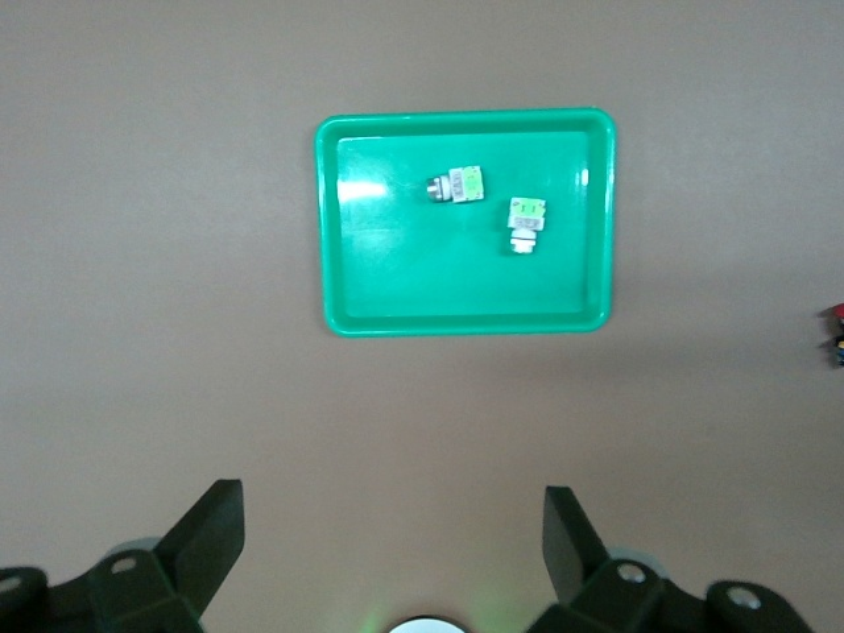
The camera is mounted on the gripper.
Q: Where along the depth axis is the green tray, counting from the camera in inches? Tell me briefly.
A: 24.4 in.
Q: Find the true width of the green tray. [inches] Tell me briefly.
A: It measures about 13.3 in.
